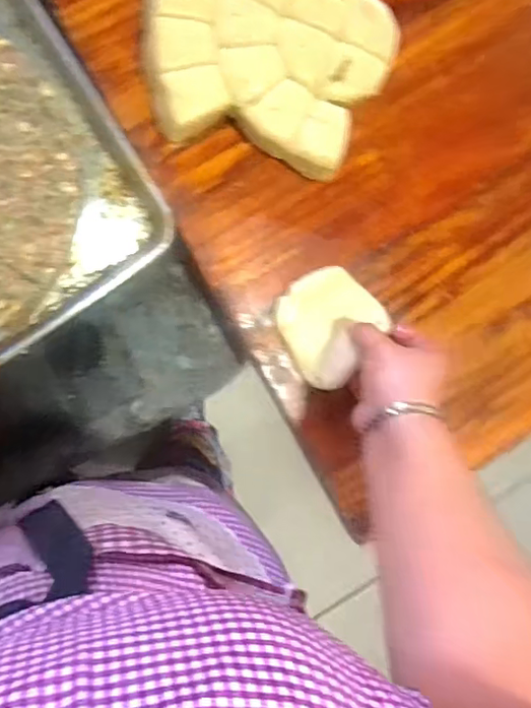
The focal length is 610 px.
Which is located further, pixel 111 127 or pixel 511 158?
pixel 511 158

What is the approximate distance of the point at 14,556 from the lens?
1.217 feet

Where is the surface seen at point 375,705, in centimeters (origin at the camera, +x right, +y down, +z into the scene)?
(3.8, 12.8, 24.3)

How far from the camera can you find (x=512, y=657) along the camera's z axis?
383 mm

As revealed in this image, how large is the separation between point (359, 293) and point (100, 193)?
26.7cm

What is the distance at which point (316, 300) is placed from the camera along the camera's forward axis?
1.920 ft

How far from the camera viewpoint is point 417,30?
1.991 feet

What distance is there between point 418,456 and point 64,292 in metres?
0.341

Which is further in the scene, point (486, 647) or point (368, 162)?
point (368, 162)

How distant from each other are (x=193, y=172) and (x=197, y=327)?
0.524ft

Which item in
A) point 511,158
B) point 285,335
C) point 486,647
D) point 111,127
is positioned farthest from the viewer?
point 511,158

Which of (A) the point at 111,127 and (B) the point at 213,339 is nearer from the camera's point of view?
(A) the point at 111,127

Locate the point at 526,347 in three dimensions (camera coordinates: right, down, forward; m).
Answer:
(0.255, -0.010, 0.652)

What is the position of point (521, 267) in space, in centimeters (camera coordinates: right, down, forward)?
(25.3, -9.0, 65.1)

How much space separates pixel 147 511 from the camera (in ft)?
1.613

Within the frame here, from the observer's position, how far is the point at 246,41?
20.60 inches

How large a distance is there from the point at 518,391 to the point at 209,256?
0.337 meters

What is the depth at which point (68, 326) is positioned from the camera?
57.0cm

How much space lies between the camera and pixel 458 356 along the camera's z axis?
0.633 m

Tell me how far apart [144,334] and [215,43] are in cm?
28.6

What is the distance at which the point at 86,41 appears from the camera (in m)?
0.516

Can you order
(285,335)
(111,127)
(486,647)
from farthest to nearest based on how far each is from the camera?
(285,335), (111,127), (486,647)

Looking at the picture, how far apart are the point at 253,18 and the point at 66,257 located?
0.902 feet
